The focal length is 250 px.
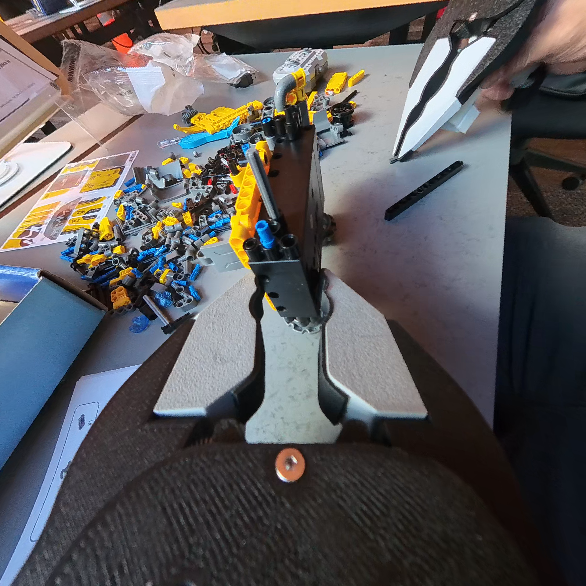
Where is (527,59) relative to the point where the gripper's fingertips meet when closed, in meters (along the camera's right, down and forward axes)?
(0.202, -0.186, 0.060)

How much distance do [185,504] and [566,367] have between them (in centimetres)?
34.0

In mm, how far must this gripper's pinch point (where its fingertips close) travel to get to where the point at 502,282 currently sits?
280

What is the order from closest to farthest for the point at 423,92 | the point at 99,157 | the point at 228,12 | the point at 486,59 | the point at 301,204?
1. the point at 301,204
2. the point at 486,59
3. the point at 423,92
4. the point at 99,157
5. the point at 228,12

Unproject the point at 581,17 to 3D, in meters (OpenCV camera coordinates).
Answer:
(0.225, -0.215, 0.192)

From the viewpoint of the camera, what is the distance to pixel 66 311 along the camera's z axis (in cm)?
18.0

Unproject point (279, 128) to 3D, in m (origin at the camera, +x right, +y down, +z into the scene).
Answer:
(-0.008, -0.097, 0.146)

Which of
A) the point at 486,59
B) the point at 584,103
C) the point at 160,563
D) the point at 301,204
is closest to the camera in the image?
the point at 160,563

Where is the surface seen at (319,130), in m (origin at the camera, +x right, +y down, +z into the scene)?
(0.035, -0.213, 0.321)

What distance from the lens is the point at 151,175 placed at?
0.986ft

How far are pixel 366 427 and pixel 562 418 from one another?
27.6cm

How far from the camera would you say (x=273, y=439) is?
14.9cm

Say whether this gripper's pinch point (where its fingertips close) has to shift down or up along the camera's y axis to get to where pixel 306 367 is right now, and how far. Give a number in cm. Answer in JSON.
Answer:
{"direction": "down", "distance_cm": 6.6}

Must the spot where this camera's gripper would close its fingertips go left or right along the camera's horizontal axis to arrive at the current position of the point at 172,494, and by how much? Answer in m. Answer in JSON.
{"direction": "left", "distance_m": 0.022}

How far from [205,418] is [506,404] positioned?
33.2 cm

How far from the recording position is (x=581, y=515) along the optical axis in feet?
0.57

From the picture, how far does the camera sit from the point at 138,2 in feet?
4.75

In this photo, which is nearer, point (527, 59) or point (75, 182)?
point (527, 59)

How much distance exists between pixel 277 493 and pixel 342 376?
0.03m

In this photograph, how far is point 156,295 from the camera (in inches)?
8.50

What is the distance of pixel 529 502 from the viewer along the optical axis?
0.629ft

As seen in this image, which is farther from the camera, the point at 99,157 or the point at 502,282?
the point at 99,157

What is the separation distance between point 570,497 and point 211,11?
2.996 feet

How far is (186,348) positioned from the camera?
0.267 feet

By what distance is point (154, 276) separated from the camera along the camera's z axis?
23.3 centimetres

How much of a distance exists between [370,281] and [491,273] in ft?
0.29

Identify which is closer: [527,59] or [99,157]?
[527,59]
